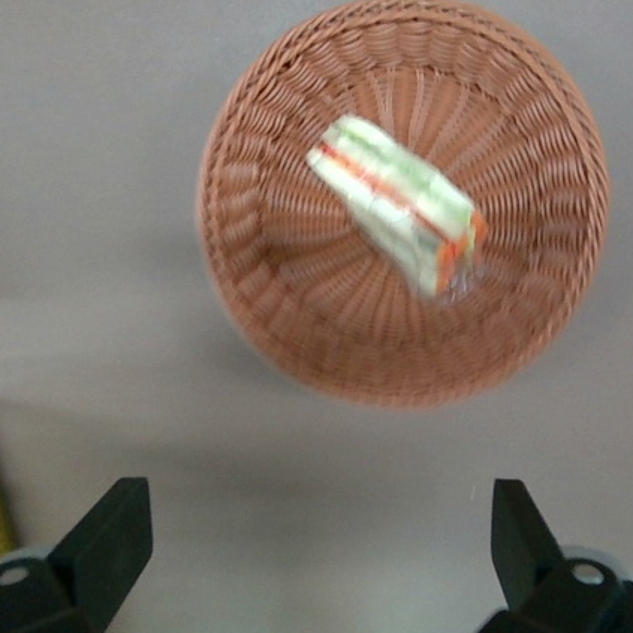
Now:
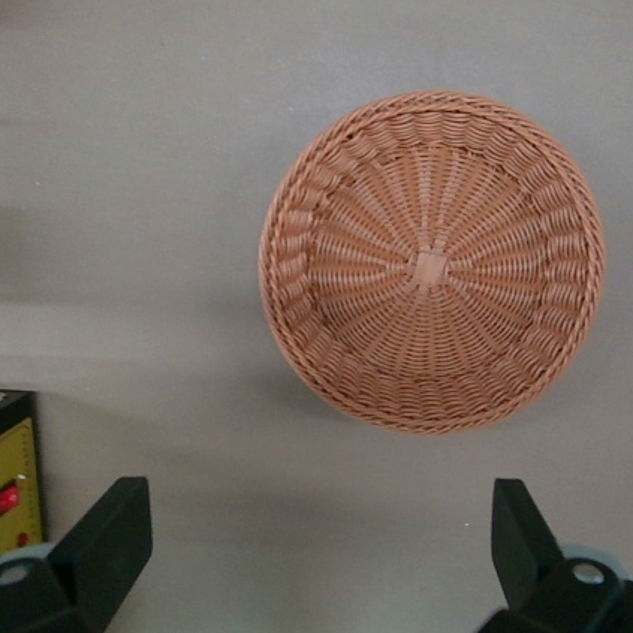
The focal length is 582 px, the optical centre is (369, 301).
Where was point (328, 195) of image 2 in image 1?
[273, 140]
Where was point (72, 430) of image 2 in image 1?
[27, 436]
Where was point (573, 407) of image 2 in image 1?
[582, 358]
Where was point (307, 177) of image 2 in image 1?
[242, 121]
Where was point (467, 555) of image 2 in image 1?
[477, 526]
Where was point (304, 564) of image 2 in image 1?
[301, 551]
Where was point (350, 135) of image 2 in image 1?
[287, 63]
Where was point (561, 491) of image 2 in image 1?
[575, 449]
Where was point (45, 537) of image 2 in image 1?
[18, 551]
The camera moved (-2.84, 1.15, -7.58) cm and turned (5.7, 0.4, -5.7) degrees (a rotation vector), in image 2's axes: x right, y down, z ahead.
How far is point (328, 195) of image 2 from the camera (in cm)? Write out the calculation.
Match in image 1: (273, 140)
Lens distortion: small
Without the rotation = (273, 140) rotated by (-5.7, -0.4, 5.7) degrees = (284, 192)
Parallax in x = 284 - 328 = -44 px
Pixels from centre = 284 - 369 = -85 px
Depth = (focal length * move right - pixels from centre * move ahead) / parallax = (582 * (-2.84) - (-85) * (-7.58)) / (-44) = (-1652.88 - 644.3) / (-44) = -2297.18 / (-44) = 52.2 cm
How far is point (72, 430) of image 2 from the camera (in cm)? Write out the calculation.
Match in image 1: (27, 436)
Lens distortion: small
Without the rotation = (27, 436) rotated by (-5.7, -0.4, 5.7) degrees = (-2, 463)
Parallax in x = -2 - 72 = -74 px
Pixels from centre = -2 - 369 = -371 px
Depth = (focal length * move right - pixels from centre * move ahead) / parallax = (582 * (-2.84) - (-371) * (-7.58)) / (-74) = (-1652.88 - 2812.18) / (-74) = -4465.06 / (-74) = 60.3 cm
